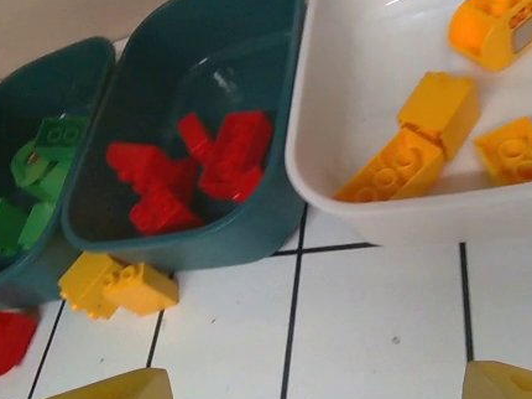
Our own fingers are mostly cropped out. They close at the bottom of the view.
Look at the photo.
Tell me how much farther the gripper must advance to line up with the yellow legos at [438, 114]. 20.7 centimeters or so.
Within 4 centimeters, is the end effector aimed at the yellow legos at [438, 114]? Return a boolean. false
